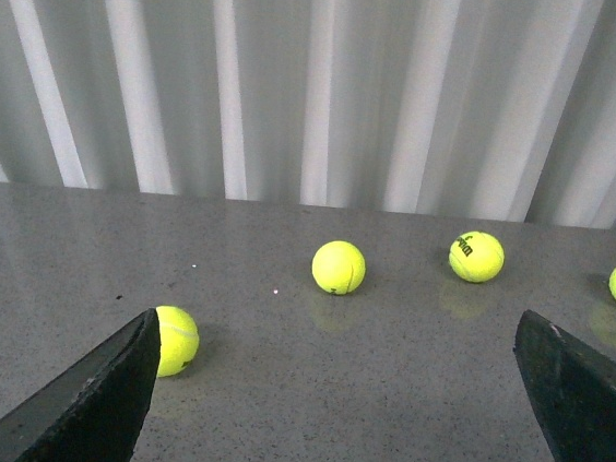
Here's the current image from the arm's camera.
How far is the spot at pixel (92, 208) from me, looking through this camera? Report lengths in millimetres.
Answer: 710 millimetres.
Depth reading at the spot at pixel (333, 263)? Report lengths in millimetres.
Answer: 535 millimetres.
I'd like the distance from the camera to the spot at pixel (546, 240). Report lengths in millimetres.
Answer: 717 millimetres.
